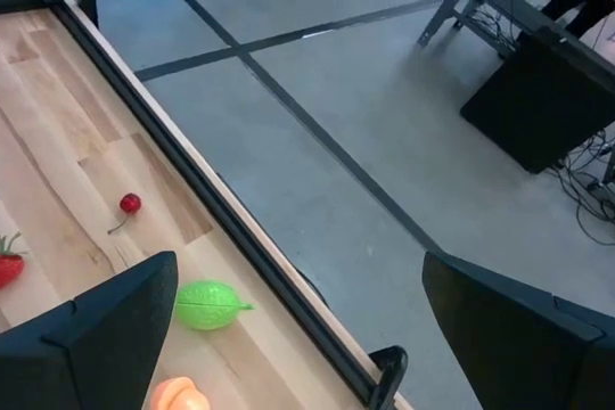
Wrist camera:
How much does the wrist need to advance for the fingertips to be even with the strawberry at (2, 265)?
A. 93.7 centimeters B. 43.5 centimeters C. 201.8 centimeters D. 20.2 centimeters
D
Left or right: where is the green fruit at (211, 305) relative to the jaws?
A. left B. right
A
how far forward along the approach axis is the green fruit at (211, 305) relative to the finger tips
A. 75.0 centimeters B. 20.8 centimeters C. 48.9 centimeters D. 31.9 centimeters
B
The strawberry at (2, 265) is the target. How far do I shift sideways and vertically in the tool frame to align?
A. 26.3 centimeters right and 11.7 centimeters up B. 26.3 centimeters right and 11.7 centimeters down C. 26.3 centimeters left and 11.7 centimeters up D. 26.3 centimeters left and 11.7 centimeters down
D
